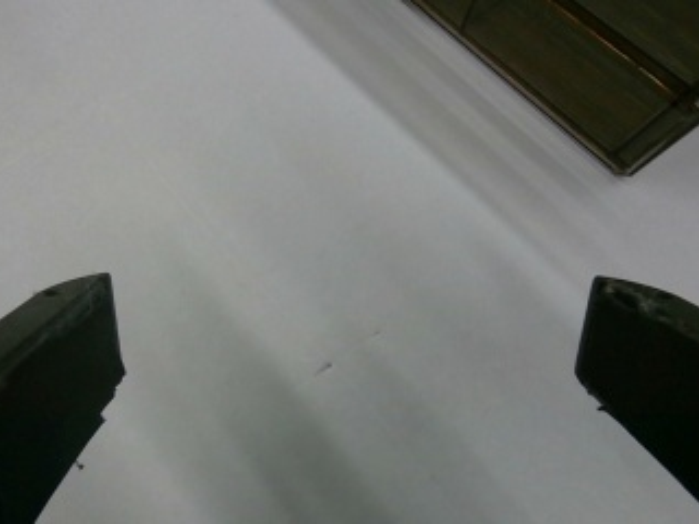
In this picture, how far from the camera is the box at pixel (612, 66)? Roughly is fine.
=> 16 centimetres
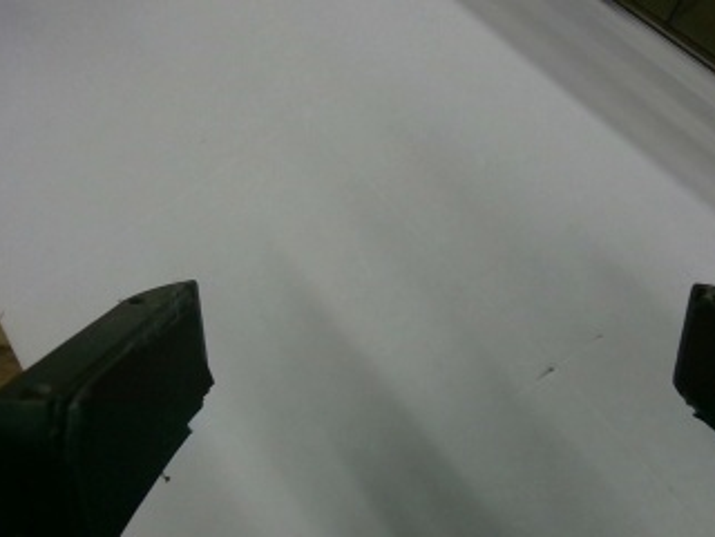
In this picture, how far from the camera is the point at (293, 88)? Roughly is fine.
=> 18 centimetres
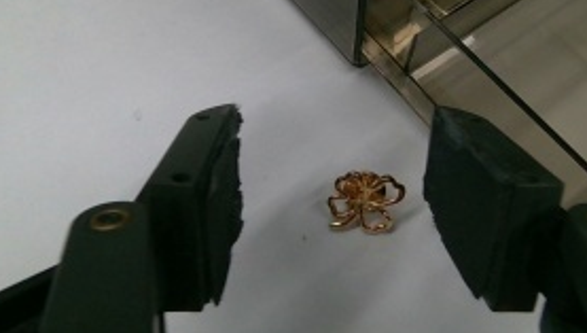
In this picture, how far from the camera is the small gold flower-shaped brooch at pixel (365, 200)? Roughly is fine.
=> 12 centimetres
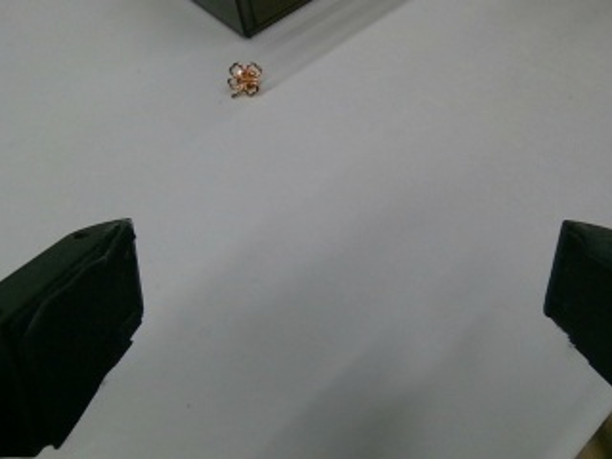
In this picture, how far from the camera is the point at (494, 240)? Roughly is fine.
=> 16 centimetres
